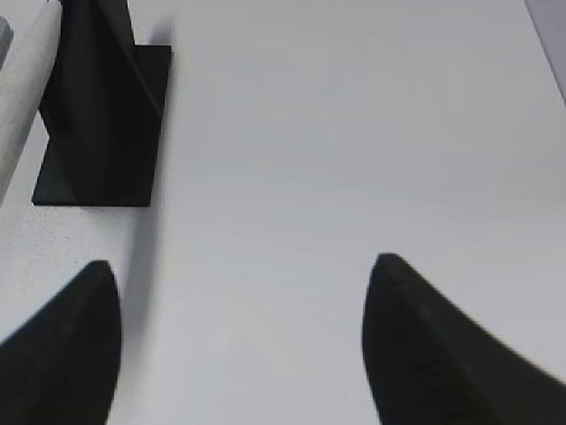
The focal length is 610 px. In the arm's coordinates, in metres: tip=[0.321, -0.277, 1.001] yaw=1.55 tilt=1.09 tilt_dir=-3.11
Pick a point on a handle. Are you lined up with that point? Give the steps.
Handle: pixel (8, 115)
Where the gripper would land if it went straight down: below the picture
Offset right in the picture ≈ -0.106 m
Offset up in the picture ≈ 0.128 m
Picture right, in the arm's axes = (cos(yaw), sin(yaw)) = (cos(1.55), sin(1.55)) = (0.021, 1.000)
Picture up, in the arm's axes = (-sin(yaw), cos(yaw)) = (-1.000, 0.021)
Move = offset right × picture right + offset up × picture up = -0.106 × (0.021, 1.000) + 0.128 × (-1.000, 0.021) = (-0.130, -0.103) m
Goal = tip + move = (0.321, -0.277) + (-0.130, -0.103) = (0.191, -0.380) m
Length of the move = √((-0.130)² + (-0.103)²) = 0.166 m
Lined up (within 0.02 m)? 0.166 ≥ 0.02, so no
